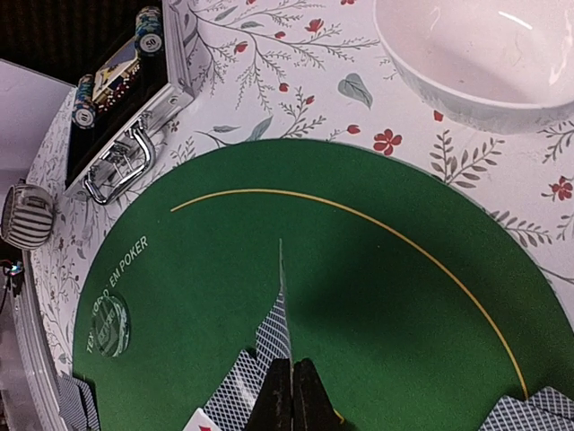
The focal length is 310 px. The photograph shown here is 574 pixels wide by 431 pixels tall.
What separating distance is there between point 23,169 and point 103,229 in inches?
21.82

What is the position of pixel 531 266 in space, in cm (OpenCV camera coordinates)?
(12.2, 2.6, 11.8)

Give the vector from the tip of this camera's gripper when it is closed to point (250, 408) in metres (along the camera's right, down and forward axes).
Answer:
(-0.026, 0.072, 0.075)

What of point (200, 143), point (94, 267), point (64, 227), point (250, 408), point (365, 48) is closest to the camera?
point (250, 408)

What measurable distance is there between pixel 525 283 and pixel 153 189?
11.12 inches

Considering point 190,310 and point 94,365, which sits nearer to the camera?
point 190,310

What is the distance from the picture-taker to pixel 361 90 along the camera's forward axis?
0.611 ft

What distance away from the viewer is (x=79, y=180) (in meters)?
0.29

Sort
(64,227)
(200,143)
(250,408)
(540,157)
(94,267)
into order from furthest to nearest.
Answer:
(64,227) > (94,267) > (200,143) > (250,408) > (540,157)

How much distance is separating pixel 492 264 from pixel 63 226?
478 mm

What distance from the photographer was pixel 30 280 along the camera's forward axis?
1.342 ft

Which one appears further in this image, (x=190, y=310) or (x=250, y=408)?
(x=190, y=310)

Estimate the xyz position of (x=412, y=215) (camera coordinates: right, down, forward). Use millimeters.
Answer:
(66, 1, 154)

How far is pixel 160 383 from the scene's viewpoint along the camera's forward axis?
8.20 inches

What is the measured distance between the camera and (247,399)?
171 mm

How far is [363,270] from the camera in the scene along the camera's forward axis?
0.16m

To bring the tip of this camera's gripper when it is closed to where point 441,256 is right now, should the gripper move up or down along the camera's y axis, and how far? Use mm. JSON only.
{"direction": "up", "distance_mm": 30}

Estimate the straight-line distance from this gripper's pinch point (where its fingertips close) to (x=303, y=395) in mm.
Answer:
25

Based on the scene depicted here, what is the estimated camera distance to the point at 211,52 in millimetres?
272

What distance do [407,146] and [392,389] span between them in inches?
5.30

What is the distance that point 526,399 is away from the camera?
10.2cm

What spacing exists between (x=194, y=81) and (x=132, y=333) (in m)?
0.24

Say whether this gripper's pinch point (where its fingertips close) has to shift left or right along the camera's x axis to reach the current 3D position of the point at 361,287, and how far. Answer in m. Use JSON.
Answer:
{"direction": "right", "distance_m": 0.038}

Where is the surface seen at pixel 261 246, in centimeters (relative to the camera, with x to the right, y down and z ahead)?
(-1.7, 2.1, 19.2)

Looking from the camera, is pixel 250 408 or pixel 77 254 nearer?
pixel 250 408

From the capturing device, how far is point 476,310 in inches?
5.03

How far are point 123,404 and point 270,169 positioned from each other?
0.26 meters
